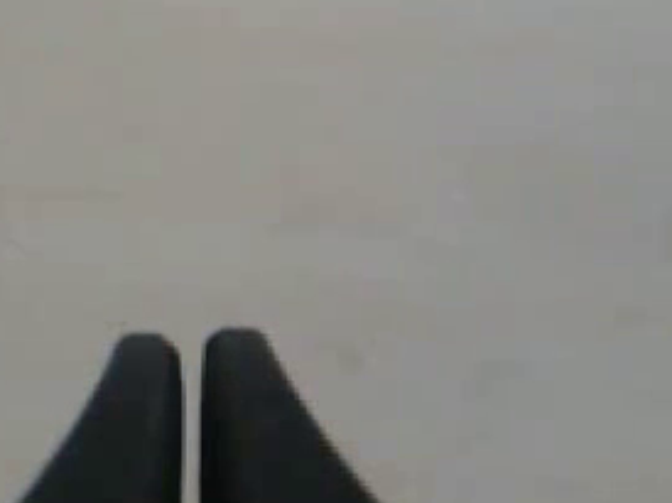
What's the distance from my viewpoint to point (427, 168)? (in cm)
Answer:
41.7 centimetres.
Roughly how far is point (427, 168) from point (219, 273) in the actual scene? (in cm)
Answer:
8.6 centimetres.
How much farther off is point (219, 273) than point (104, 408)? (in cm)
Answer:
27.9 centimetres.
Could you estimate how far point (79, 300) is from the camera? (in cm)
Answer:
36.8 centimetres.
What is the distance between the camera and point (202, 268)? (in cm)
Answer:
37.9 centimetres.
